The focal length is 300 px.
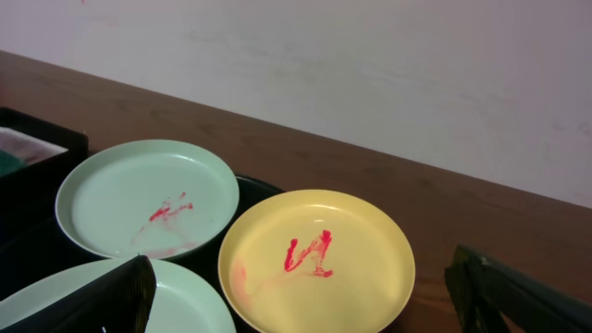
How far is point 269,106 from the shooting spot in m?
0.639

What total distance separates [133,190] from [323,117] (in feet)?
1.277

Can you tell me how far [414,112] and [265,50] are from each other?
1.021 ft

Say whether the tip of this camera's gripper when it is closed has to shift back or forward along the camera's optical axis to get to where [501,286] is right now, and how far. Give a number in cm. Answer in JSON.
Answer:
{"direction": "back", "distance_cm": 2.4}

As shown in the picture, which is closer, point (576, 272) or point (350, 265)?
point (350, 265)

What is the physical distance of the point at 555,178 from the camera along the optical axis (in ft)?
1.822

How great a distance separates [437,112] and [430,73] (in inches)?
2.92

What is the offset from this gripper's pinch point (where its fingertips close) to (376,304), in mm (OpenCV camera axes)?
(72, 87, 166)

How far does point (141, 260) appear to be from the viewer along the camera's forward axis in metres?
0.089

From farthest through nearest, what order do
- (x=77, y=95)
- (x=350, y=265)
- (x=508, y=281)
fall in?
(x=77, y=95), (x=350, y=265), (x=508, y=281)

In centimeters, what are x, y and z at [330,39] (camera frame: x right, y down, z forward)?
(6.9, -23.1, 54.9)

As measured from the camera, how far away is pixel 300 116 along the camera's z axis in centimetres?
63.1

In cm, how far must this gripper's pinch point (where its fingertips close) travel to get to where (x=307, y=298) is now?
19.7

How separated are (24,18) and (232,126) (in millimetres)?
601

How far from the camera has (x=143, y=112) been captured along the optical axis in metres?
0.595

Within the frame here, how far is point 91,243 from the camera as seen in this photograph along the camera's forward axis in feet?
0.939

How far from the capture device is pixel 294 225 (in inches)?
13.39

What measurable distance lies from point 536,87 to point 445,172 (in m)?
0.201

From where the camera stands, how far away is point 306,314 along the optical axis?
0.852 ft

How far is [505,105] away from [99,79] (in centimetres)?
86.4

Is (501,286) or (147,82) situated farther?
(147,82)

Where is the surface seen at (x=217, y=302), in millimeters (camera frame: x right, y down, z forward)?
(-62, 113, 245)

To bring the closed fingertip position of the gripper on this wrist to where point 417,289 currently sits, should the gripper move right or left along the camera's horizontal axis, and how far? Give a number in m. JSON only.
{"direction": "right", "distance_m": 0.134}

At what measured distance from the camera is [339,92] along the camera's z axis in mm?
587

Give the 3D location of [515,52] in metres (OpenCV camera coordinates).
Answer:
(0.363, -0.185, 0.485)

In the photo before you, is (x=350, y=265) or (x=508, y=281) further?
(x=350, y=265)

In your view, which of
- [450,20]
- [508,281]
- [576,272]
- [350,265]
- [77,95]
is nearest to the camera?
[508,281]
